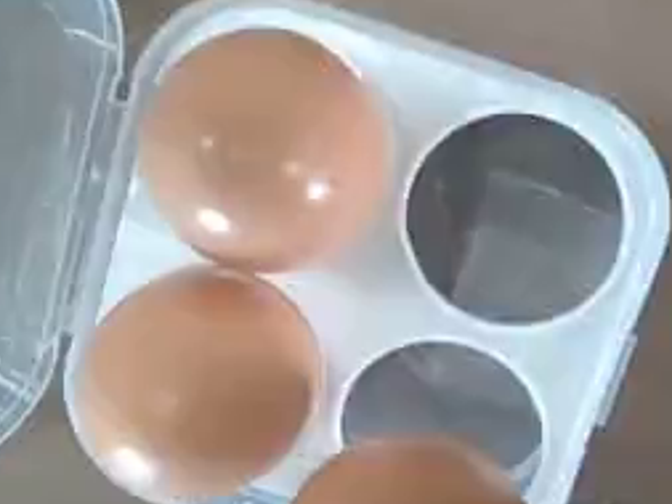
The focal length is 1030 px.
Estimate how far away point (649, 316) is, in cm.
22.7
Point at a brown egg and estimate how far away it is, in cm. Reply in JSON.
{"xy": [264, 152], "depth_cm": 16.7}
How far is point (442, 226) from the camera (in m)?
0.219
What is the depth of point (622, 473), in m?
0.236
